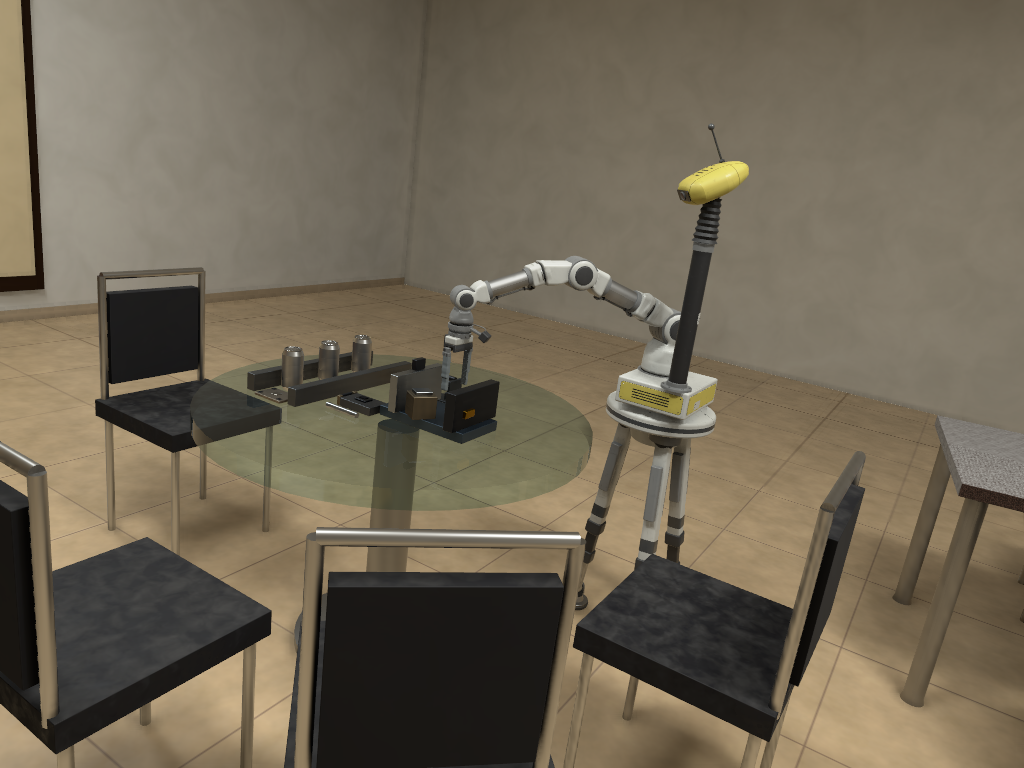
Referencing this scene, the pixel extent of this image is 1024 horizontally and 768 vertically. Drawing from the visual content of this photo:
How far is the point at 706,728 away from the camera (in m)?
2.123

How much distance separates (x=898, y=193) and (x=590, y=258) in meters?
2.667

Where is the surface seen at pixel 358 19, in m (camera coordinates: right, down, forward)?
(-1.436, -3.410, 7.007)

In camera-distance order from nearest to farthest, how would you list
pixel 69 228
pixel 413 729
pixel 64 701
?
pixel 413 729 < pixel 64 701 < pixel 69 228

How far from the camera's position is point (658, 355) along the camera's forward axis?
2255 millimetres

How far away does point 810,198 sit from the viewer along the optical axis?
6.075 metres

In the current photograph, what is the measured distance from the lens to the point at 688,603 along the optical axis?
180.3 cm

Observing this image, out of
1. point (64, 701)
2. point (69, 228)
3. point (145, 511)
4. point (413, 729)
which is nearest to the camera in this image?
point (413, 729)

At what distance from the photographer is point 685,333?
2091 millimetres

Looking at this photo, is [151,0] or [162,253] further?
[162,253]

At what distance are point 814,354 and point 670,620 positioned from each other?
5.095 meters

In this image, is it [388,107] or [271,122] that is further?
[388,107]

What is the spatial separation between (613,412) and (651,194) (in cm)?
494.0

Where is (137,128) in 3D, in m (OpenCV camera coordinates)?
(-2.764, -1.886, 5.529)

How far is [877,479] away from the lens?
4.276 metres

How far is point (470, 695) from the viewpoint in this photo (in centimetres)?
113.0

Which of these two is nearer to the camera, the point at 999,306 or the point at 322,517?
the point at 322,517

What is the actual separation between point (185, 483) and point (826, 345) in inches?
199.45

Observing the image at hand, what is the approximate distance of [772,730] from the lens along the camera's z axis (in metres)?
1.456

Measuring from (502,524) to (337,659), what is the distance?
2117 millimetres

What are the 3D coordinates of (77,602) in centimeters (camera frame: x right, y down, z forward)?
(-88.0, 44.2, 151.6)

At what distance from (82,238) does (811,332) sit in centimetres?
569.2

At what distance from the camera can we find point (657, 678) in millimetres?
1573
